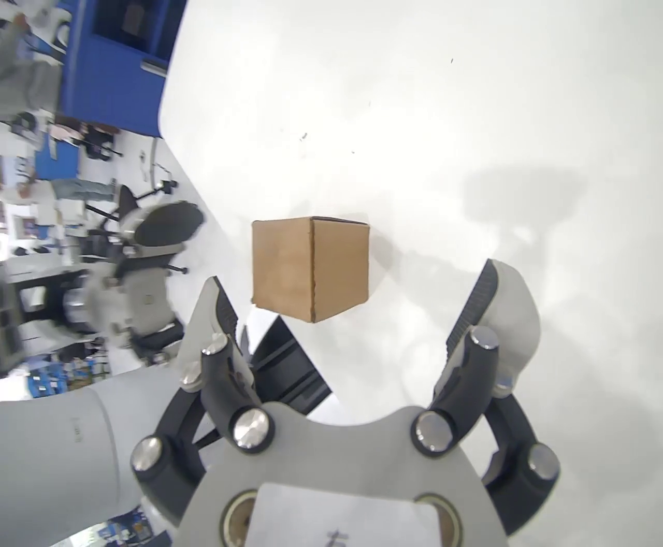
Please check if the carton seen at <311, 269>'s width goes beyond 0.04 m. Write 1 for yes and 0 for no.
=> 1
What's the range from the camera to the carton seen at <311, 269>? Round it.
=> about 19 cm
